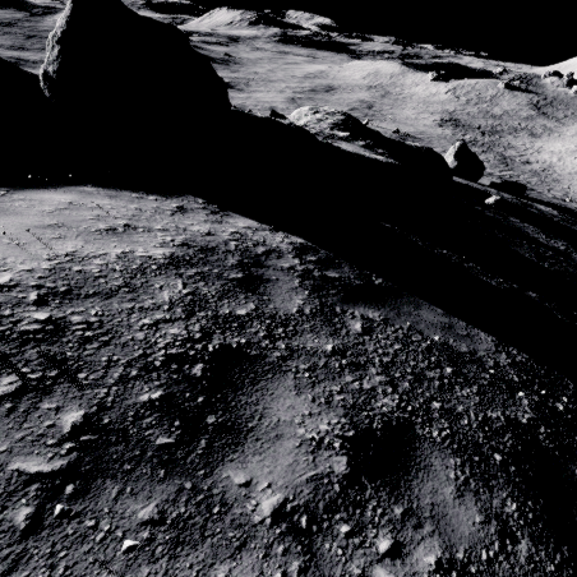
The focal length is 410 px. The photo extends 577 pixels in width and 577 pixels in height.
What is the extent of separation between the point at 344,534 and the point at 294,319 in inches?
73.6

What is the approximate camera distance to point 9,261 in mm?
2962

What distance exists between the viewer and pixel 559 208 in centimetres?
3094

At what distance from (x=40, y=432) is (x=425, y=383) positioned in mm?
2495

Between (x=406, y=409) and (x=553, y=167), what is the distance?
74.5 m

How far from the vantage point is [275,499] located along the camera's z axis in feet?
5.84

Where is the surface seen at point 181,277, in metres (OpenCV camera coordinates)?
(-0.87, -0.07, 3.46)

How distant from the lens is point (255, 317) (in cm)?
323

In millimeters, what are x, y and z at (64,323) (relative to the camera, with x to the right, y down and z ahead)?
(-1306, 218, 2486)

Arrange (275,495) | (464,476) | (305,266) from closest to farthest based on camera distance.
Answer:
(275,495) → (464,476) → (305,266)

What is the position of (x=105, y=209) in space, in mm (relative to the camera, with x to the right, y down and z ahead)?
(-1977, -830, 4677)

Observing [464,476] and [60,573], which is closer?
[60,573]

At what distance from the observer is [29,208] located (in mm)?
4166

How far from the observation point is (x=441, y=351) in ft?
12.1

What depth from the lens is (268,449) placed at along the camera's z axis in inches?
80.1

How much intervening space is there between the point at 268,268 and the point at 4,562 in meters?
3.18

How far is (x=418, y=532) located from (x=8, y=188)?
5271 millimetres

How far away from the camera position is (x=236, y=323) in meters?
3.06

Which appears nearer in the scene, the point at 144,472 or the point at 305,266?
the point at 144,472

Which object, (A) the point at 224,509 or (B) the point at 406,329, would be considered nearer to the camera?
(A) the point at 224,509

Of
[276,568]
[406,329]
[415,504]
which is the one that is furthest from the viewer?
[406,329]

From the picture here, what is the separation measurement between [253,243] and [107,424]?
3.13 m

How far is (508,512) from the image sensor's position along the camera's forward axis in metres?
2.10
